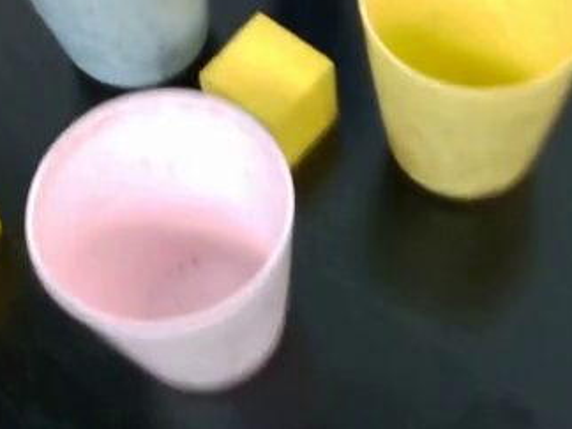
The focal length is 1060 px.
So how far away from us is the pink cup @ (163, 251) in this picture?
Depth: 39.7 centimetres.
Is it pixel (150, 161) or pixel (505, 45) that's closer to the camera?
That's pixel (150, 161).
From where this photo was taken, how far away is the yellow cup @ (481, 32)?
Approximately 44.3 centimetres.
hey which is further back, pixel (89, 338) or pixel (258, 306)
Pixel (89, 338) is more distant.
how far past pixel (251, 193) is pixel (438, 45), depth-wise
Roughly 7.6 centimetres farther from the camera.
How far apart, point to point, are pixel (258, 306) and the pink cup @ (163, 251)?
Close to 6.8 centimetres.
